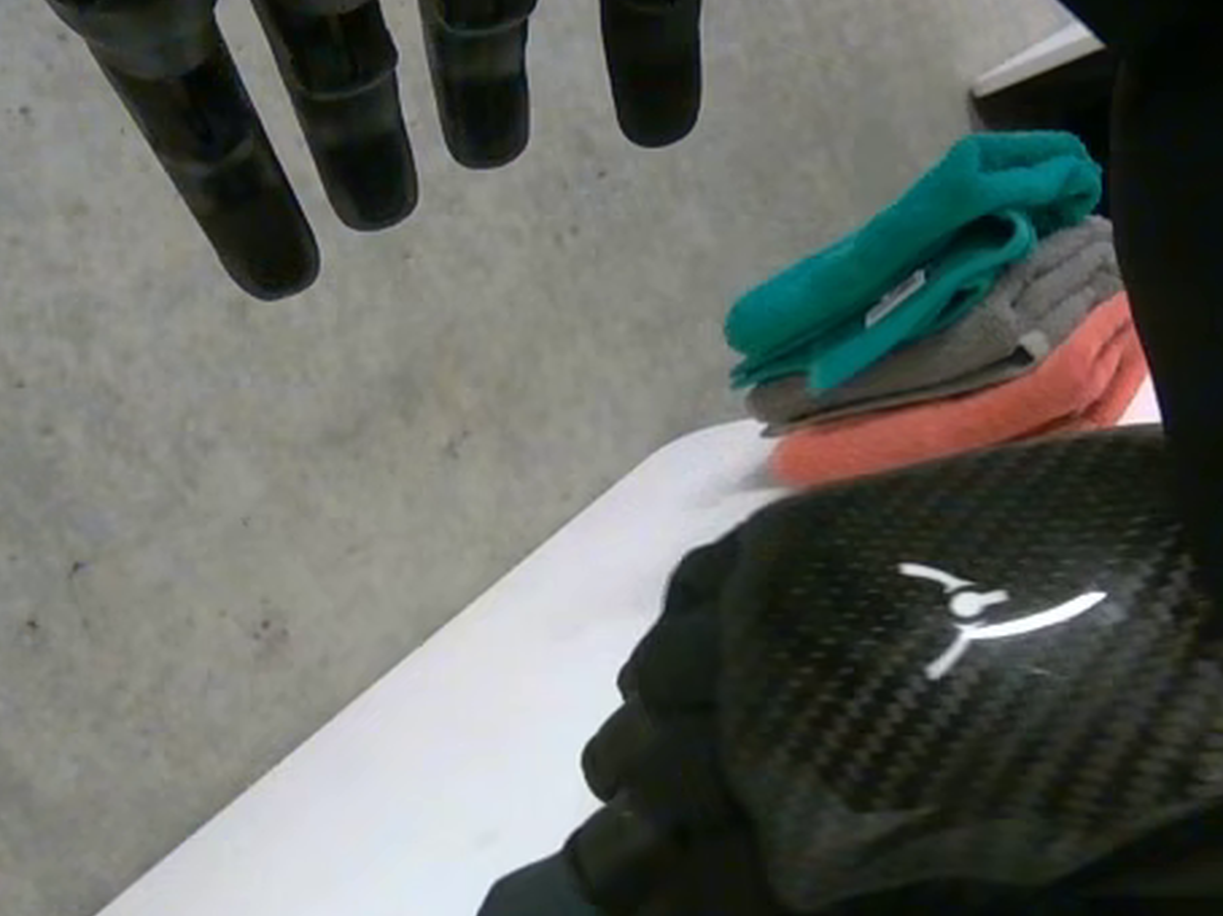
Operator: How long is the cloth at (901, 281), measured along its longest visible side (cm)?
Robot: 24.1 centimetres
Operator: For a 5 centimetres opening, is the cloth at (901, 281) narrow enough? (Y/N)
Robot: N
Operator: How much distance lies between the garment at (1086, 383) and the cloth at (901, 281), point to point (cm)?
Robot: 11.4 centimetres
